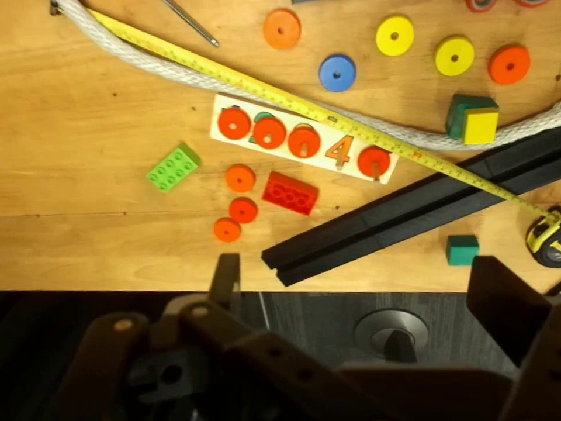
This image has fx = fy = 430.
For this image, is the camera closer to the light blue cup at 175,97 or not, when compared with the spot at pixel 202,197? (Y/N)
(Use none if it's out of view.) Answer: none
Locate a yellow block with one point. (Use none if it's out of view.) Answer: 480,126
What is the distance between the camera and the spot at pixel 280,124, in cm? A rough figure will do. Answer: 48 cm
